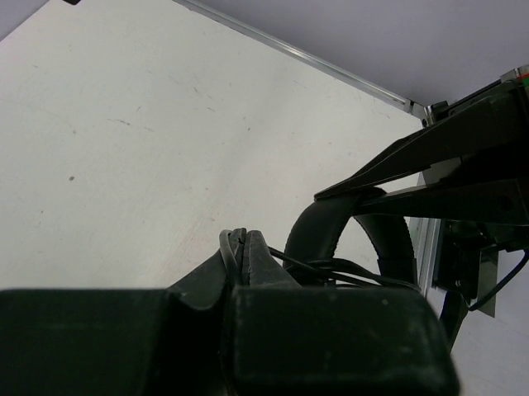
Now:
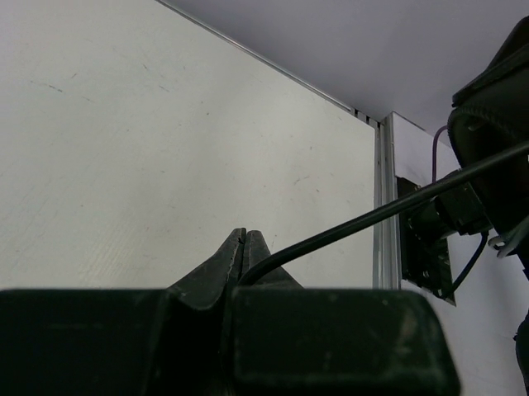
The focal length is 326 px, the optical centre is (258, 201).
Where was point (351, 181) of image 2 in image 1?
[389, 186]
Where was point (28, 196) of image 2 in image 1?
[107, 216]
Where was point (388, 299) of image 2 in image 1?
on the gripper
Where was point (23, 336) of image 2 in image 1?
on the gripper
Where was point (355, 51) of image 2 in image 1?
[407, 43]
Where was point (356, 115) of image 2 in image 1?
[411, 107]
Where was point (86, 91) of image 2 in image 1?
[147, 121]
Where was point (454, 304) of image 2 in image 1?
[492, 315]
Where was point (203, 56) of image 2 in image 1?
[249, 69]
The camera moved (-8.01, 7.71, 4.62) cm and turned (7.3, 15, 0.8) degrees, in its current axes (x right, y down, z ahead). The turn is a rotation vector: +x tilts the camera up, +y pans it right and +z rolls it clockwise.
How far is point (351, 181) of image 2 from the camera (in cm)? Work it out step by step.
Same point in image 1: (389, 186)
Lens distortion: small
Without the rotation = (389, 186) rotated by (-7.3, -15, -0.8) degrees = (298, 226)
Shift in x = 298 - 351 = -53 px
Pixels from centre = 298 - 258 = 40 px
Depth = (focal length × move right - pixels from centre × move ahead) / shift = (326 × (-8.01) - 40 × 4.62) / (-53) = (-2611.26 - 184.8) / (-53) = -2796.06 / (-53) = 52.8 cm
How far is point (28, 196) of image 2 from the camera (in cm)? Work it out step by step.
Same point in image 1: (107, 216)
Lens distortion: small
Without the rotation = (107, 216) rotated by (-7.3, -15, -0.8) degrees = (-17, 268)
Shift in y = 268 - 196 = 72 px
Pixels from centre = 268 - 201 = 67 px
Depth = (focal length × move down - pixels from centre × move ahead) / shift = (326 × 7.71 - 67 × 4.62) / 72 = (2513.46 - 309.54) / 72 = 2203.92 / 72 = 30.6 cm
